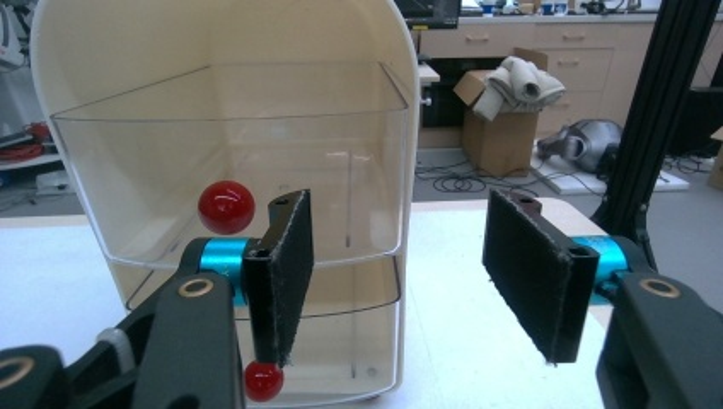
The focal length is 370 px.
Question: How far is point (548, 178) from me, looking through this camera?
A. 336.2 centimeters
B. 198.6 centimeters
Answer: B.

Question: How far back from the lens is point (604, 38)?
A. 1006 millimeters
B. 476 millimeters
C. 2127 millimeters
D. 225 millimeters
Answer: C.

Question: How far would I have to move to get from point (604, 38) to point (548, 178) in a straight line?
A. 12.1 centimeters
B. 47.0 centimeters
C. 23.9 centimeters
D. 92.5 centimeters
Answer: D.

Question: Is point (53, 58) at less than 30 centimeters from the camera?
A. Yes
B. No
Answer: A.

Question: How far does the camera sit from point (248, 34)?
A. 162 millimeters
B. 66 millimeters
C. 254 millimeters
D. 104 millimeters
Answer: C.

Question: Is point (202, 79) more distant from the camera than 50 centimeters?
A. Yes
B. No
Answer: B.

